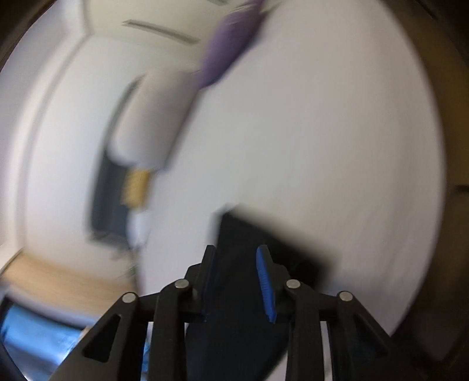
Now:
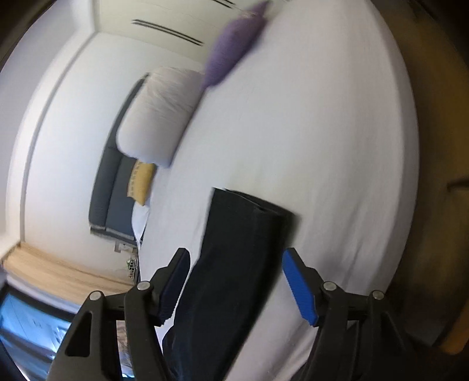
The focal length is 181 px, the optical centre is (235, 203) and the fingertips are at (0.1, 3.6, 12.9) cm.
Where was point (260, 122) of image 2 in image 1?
[267, 127]
